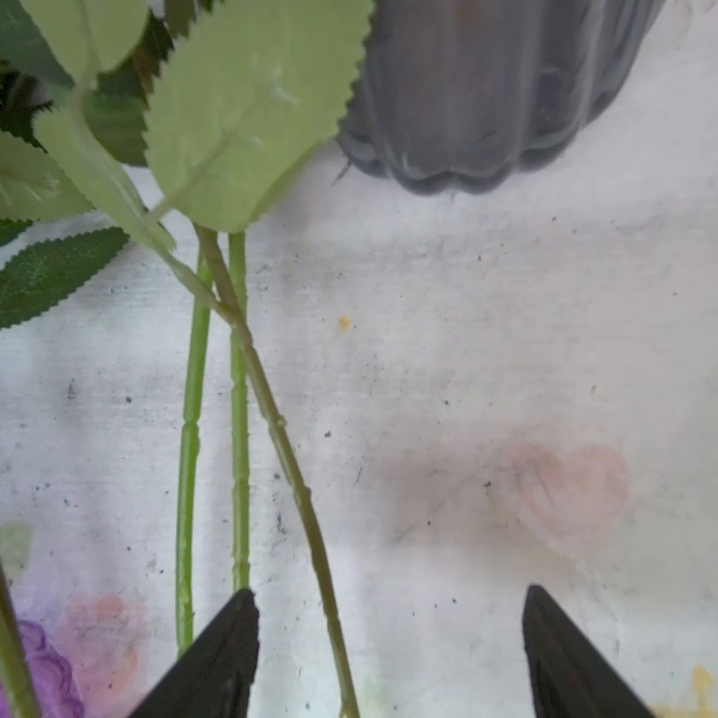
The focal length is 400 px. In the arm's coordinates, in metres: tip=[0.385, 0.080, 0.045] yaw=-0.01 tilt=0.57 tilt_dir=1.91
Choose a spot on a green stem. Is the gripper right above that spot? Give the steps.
Green stem: pixel (180, 566)
Spot straight below the gripper: (415, 547)
Error right in the picture ≈ -0.087 m
Error up in the picture ≈ -0.012 m
Picture right, in the arm's axes = (cos(yaw), sin(yaw)) = (cos(-0.01), sin(-0.01)) = (1.000, -0.010)
Picture up, in the arm's axes = (-sin(yaw), cos(yaw)) = (0.010, 1.000)
Move = error right × picture right + error up × picture up = -0.087 × (1.000, -0.010) + (-0.012) × (0.010, 1.000) = (-0.087, -0.011) m
New position = tip + move = (0.385, 0.080) + (-0.087, -0.011) = (0.298, 0.069) m
Distance to move = √((-0.087)² + (-0.011)²) = 0.088 m
Lined up (within 0.02 m)? 0.088 ≥ 0.02, so no
